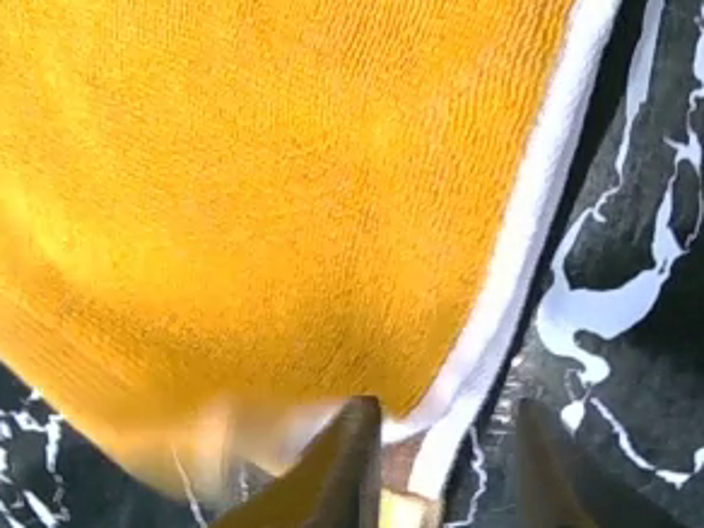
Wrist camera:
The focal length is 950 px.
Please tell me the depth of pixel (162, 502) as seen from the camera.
I'd estimate 24.3 centimeters.
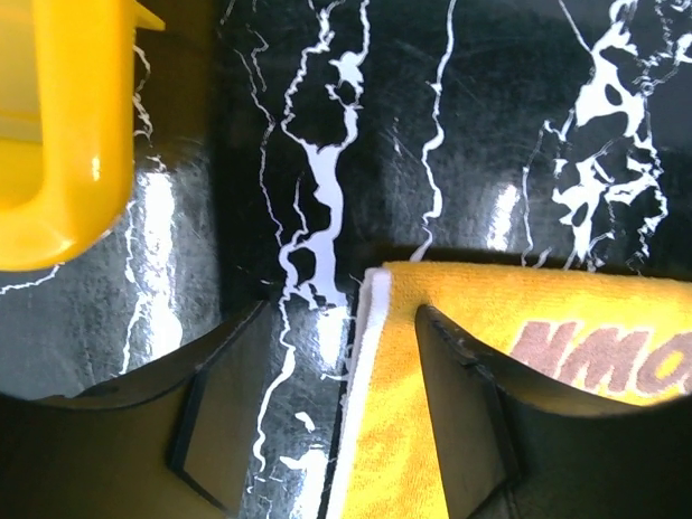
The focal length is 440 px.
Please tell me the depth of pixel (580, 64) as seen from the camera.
I'd estimate 14.5 centimeters.
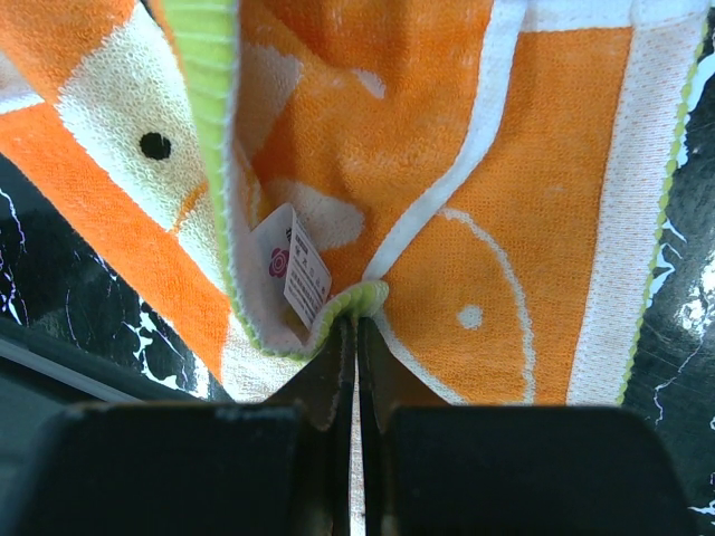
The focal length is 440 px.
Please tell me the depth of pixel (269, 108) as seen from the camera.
I'd estimate 12.2 centimeters.
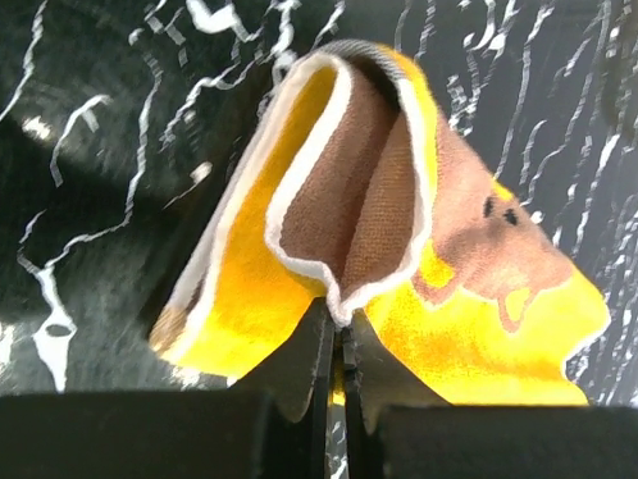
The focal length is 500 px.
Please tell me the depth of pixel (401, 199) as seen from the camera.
I'd estimate 14.8 centimeters.
